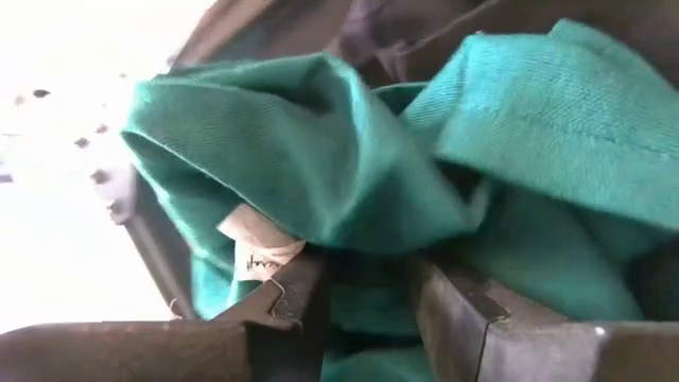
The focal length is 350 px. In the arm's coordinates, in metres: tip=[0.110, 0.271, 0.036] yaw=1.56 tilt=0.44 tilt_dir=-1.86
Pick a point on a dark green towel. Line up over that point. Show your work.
Dark green towel: pixel (317, 138)
Where the gripper would land: (374, 254)
Gap right in the image ≈ -0.008 m
Gap up in the image ≈ 0.038 m
Image right, in the arm's axes = (cos(yaw), sin(yaw)) = (cos(1.56), sin(1.56)) = (0.011, 1.000)
Image up, in the arm's axes = (-sin(yaw), cos(yaw)) = (-1.000, 0.011)
Move = gap right · image right + gap up · image up = -0.008 · (0.011, 1.000) + 0.038 · (-1.000, 0.011) = (-0.038, -0.008) m
Target = tip + move = (0.110, 0.271) + (-0.038, -0.008) = (0.072, 0.263) m
Length of the move = √((-0.038)² + (-0.008)²) = 0.039 m
Lined up already (within 0.02 m)? 0.039 ≥ 0.02, so no
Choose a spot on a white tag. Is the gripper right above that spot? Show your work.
White tag: pixel (255, 249)
Where the gripper would land: (374, 254)
Gap right in the image ≈ -0.021 m
Gap up in the image ≈ 0.010 m
Image right, in the arm's axes = (cos(yaw), sin(yaw)) = (cos(1.56), sin(1.56)) = (0.011, 1.000)
Image up, in the arm's axes = (-sin(yaw), cos(yaw)) = (-1.000, 0.011)
Move = gap right · image right + gap up · image up = -0.021 · (0.011, 1.000) + 0.010 · (-1.000, 0.011) = (-0.010, -0.021) m
Target = tip + move = (0.110, 0.271) + (-0.010, -0.021) = (0.100, 0.250) m
Length of the move = √((-0.010)² + (-0.021)²) = 0.023 m
Lined up (within 0.02 m)? 0.023 ≥ 0.02, so no
